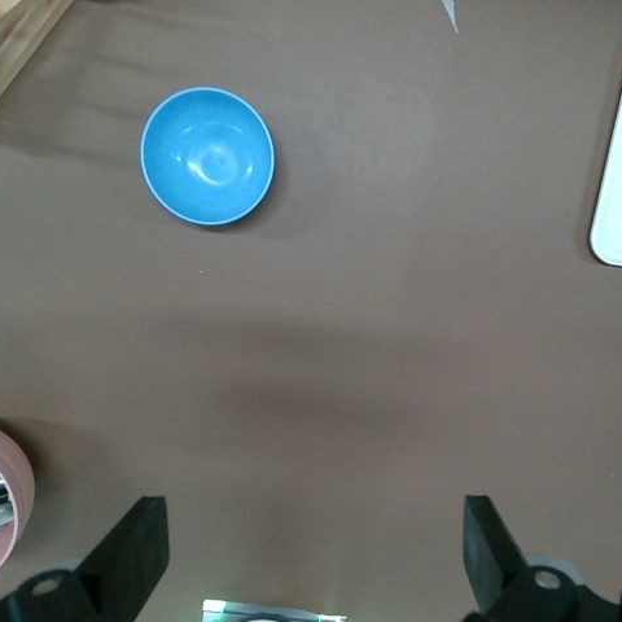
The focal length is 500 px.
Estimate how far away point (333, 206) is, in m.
0.573
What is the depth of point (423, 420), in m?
0.627
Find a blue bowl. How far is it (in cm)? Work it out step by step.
Pixel: (207, 154)
Edges: (207, 87), (207, 224)
Size in the image = 224 - 87 = 137 px
Actual size ≈ 13.7 cm
Depth = focal length × actual size / size in the image = 500 × 13.7 / 137 = 50.0 cm
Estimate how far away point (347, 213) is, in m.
0.575
